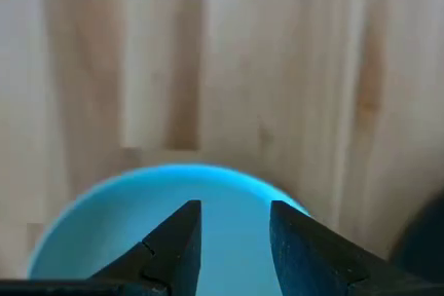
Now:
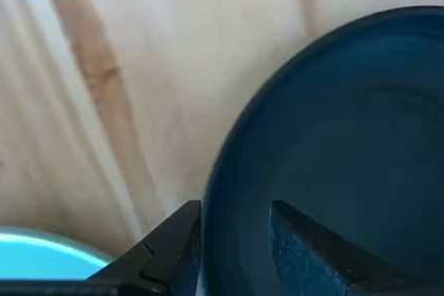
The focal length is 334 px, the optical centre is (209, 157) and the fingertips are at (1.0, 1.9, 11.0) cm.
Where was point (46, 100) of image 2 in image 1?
[323, 109]
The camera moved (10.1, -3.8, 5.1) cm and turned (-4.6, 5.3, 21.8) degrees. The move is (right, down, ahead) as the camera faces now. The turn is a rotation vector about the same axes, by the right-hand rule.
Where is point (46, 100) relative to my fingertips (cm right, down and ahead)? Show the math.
Same point in image 1: (323, 109)
Lens distortion: small
Without the rotation = (323, 109) rotated by (4.6, -5.3, -21.8) degrees = (261, 50)
Disparity in x = 261 - 46 = 215 px
Pixels from centre = 261 - 209 = 52 px
Depth = (focal length × move right - pixels from centre × move ahead) / disparity = (334 × 10.1 - 52 × 5.1) / 215 = (3373.4 - 265.2) / 215 = 3108.2 / 215 = 14.5 cm
Right of the camera = (x - centre x) × depth / focal length = (46 - 209) × 14.5 / 334 = -7.1 cm
Down from the camera = (y - centre y) × depth / focal length = (100 - 157) × 14.5 / 334 = -2.5 cm
Offset = (right, down, depth) - fingertips = (-7.1, -2.5, 14.5) - (1.0, 1.9, 11.0) = (-8.1, -4.4, 3.5) cm
Would the fingertips close on that exact spot? no
